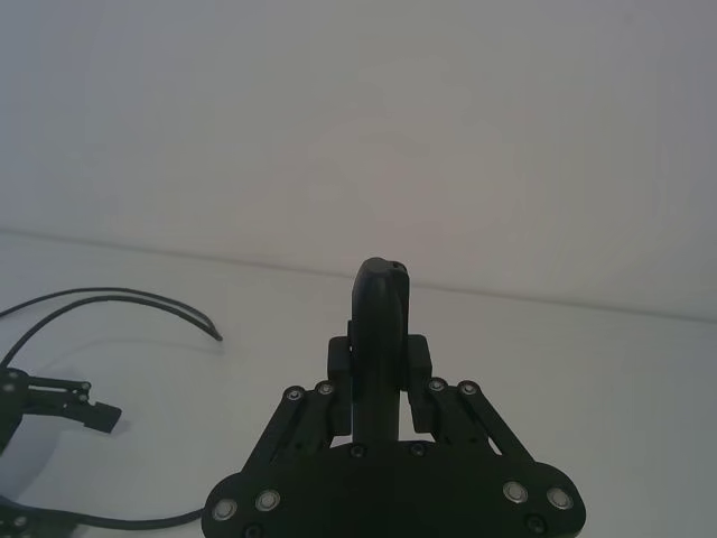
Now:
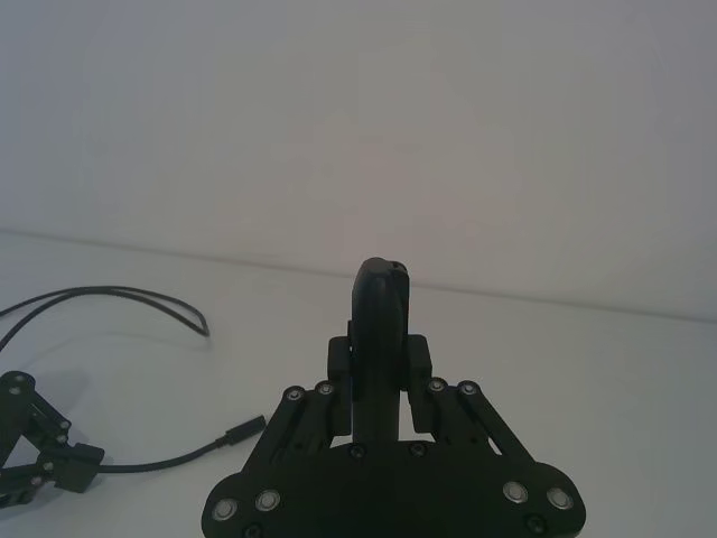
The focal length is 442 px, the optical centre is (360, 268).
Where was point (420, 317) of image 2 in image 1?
[420, 317]
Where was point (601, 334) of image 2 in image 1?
[601, 332]
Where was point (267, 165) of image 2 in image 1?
[270, 170]
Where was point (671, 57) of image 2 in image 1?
[666, 59]
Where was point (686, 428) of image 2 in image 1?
[684, 424]
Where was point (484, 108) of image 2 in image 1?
[483, 111]
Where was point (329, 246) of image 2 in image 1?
[333, 248]
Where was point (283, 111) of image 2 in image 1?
[286, 117]
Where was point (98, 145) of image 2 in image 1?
[104, 153]
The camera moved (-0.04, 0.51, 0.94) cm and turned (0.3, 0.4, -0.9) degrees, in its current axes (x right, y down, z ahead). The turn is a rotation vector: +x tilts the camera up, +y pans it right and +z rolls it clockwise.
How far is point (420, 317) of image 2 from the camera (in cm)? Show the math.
In image 1: (420, 317)
Lens distortion: small
With the camera's turn undone = (420, 317) rotated by (-0.3, -0.4, 0.9) degrees = (416, 320)
Shift in x = 416 - 420 = -4 px, too small to triangulate
Depth by eye ≈ 48.1 cm
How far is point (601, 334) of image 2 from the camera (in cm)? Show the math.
In image 1: (601, 332)
Lens distortion: small
With the camera's turn undone = (601, 332) rotated by (-0.3, -0.4, 0.9) degrees = (596, 338)
Shift in x = 596 - 601 = -5 px, too small to triangulate
Depth by eye ≈ 46.7 cm
